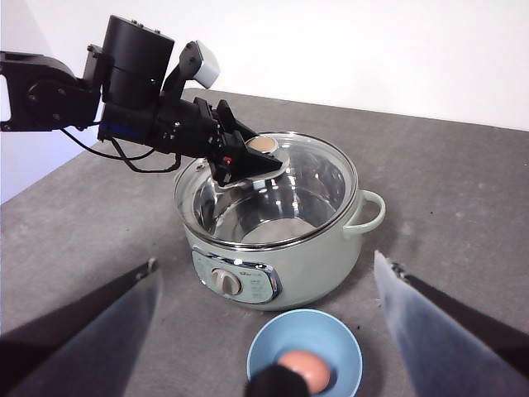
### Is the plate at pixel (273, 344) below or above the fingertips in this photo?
below

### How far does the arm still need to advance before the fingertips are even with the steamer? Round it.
approx. 25 cm

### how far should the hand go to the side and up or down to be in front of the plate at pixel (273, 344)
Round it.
right: 0 cm / down: 24 cm

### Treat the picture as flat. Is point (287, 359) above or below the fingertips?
below

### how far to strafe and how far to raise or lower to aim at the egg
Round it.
right: 4 cm / down: 24 cm

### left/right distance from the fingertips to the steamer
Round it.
right: 4 cm

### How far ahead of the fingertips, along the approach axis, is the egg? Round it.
approx. 19 cm

